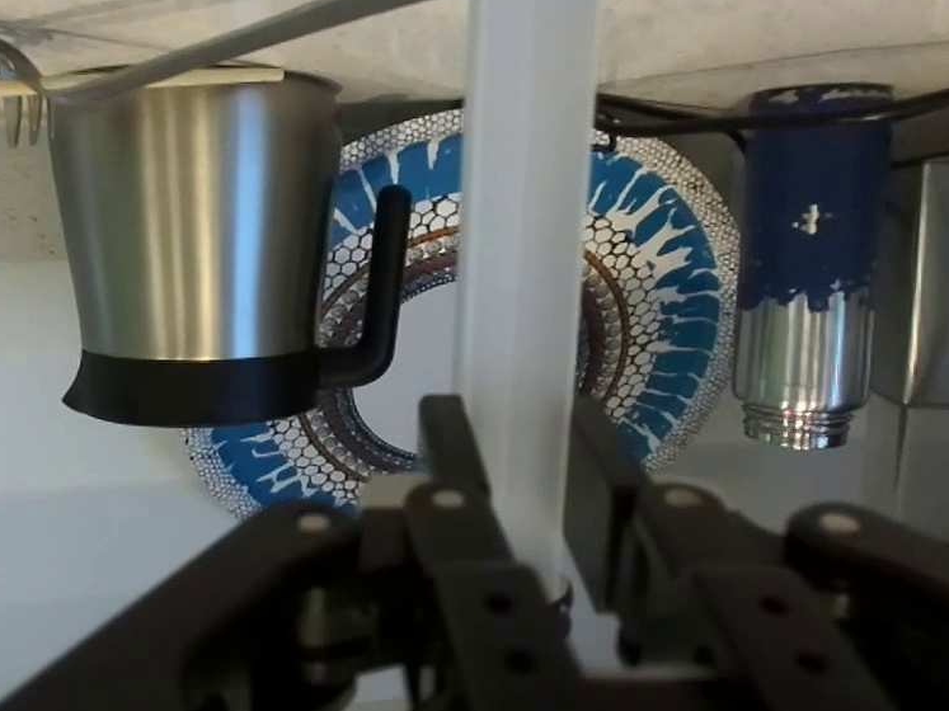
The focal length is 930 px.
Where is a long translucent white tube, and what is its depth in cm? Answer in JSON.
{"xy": [536, 141], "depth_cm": 15.9}
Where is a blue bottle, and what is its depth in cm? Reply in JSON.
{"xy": [814, 219], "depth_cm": 50.0}
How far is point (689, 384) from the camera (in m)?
0.713
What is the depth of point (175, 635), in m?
0.097
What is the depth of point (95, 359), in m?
0.473
